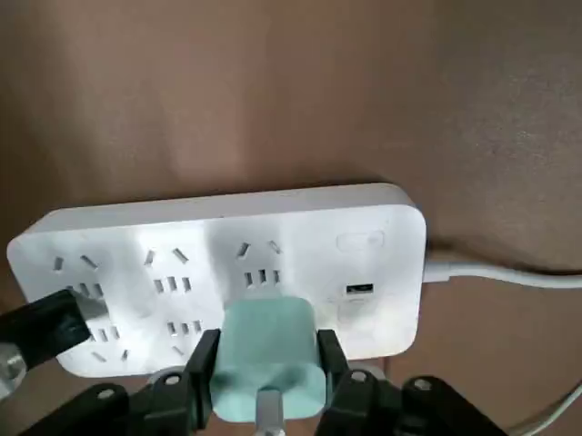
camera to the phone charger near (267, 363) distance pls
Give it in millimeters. 125 mm from the camera.
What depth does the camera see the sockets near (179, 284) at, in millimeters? I'd estimate 159 mm.
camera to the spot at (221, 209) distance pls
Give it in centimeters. Roughly 15.4 cm.
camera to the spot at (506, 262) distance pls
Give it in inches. The camera is 7.7 in from the spot at (506, 262).
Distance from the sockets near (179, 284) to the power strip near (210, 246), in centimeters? Estimated: 2.5 cm.
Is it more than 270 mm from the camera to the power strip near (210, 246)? no
